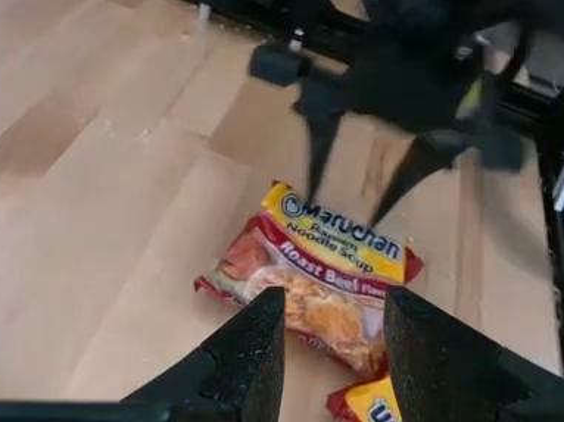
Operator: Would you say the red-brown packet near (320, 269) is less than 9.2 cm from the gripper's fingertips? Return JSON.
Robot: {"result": false}
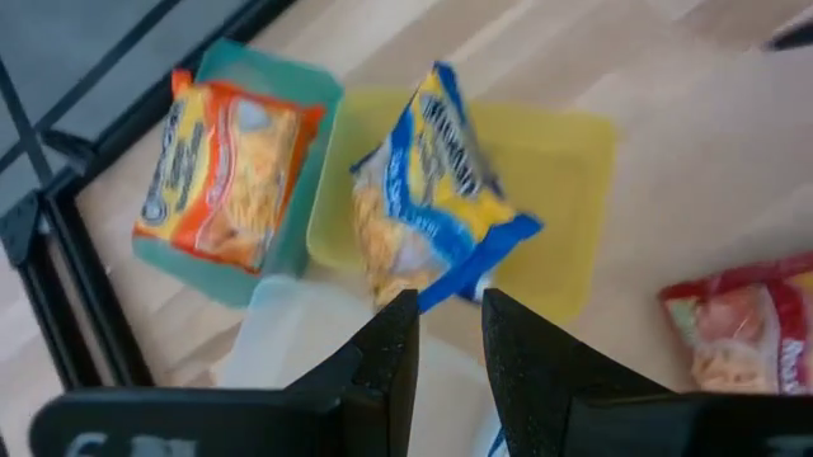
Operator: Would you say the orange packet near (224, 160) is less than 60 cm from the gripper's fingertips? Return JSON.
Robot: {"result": true}
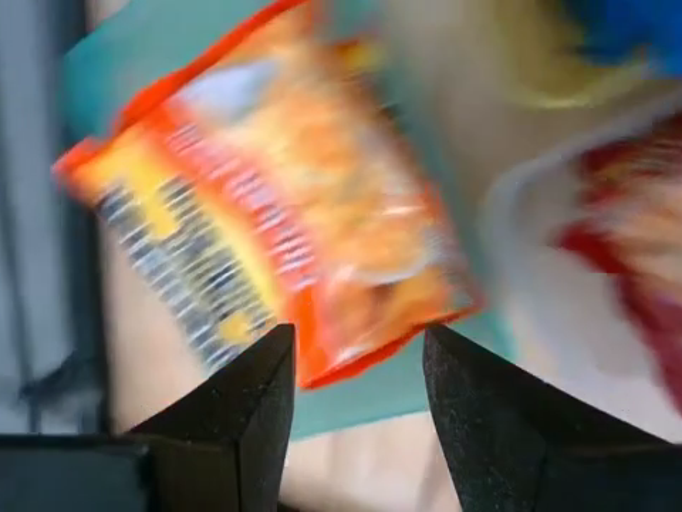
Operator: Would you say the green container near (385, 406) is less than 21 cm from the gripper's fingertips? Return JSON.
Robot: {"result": true}
